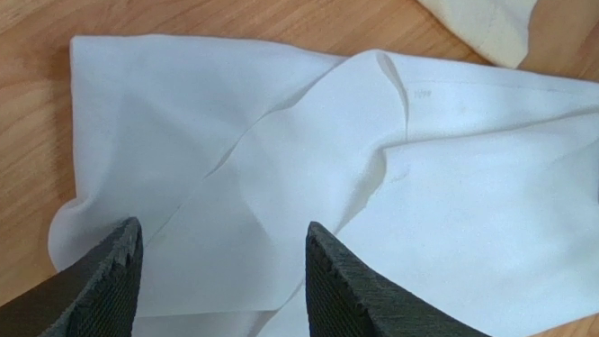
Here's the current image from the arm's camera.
[request] how much further does the gripper need to advance to be level with the white cloth at (246, 138)
[centimetres] Tell me briefly.
[reply] About 3.0 cm.
[request] I need to line up with the white cloth at (246, 138). How far sideways? [centimetres] Tell me briefly.
[reply] About 0.7 cm right.
